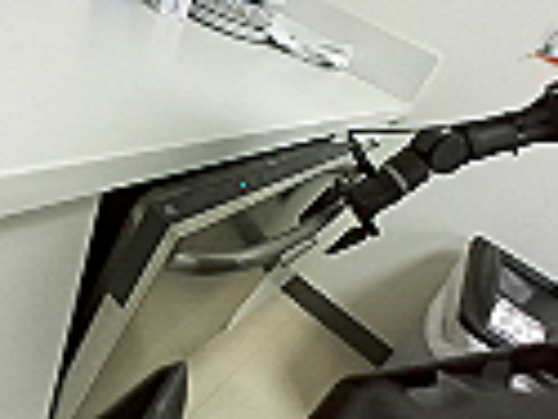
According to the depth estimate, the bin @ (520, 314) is 891 millimeters from the camera.
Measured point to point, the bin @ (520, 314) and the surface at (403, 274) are 588 millimeters apart.
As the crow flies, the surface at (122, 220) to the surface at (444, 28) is 1169 millimeters.
